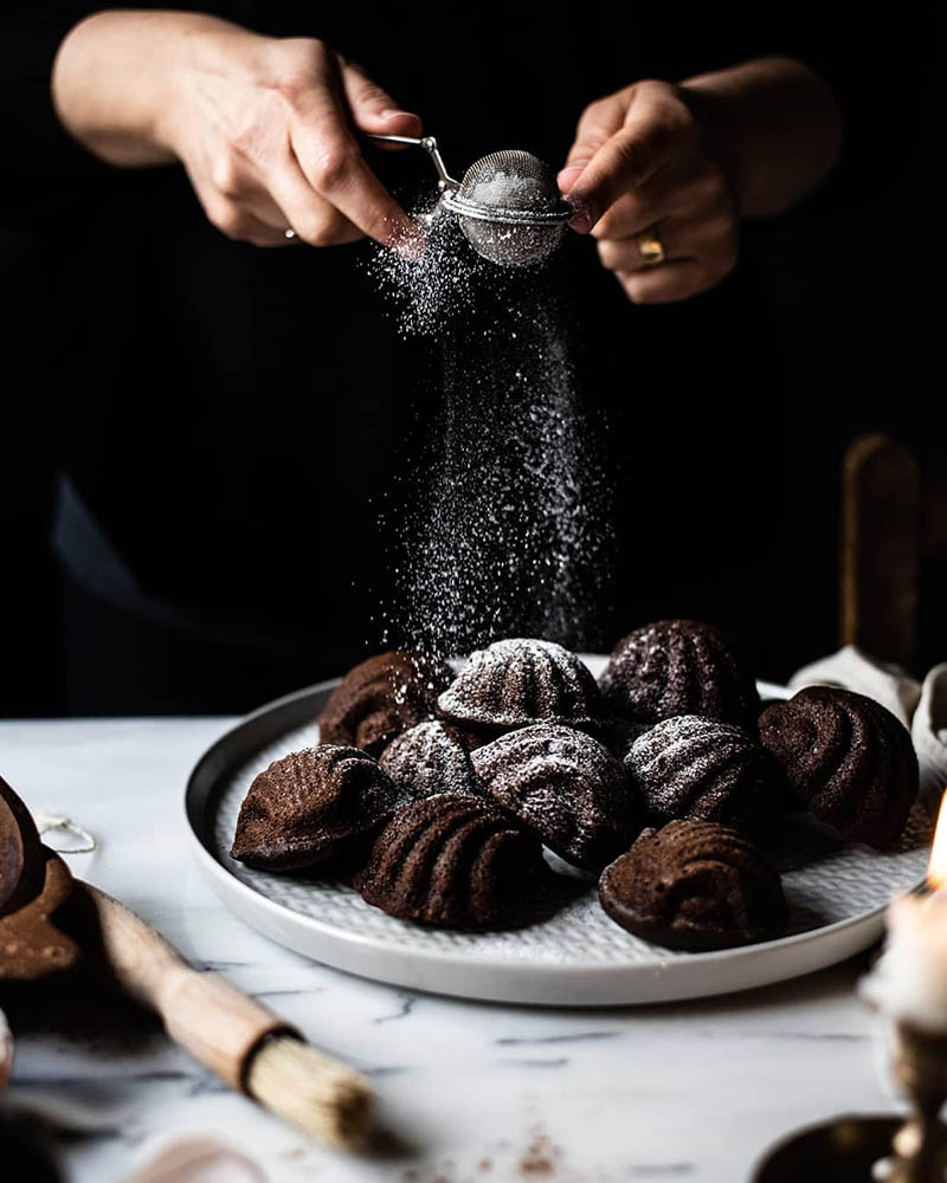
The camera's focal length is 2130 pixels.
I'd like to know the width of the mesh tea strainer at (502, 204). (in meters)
approximately 0.049 meters

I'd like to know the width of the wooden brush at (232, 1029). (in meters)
approximately 0.028 meters

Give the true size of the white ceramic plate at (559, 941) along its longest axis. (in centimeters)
approximately 26.3 centimeters

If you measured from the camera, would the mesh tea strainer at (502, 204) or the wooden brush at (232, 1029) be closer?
the wooden brush

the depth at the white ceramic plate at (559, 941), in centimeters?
approximately 82.4 centimeters

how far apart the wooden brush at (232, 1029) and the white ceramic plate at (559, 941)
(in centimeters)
approximately 14.6 centimeters

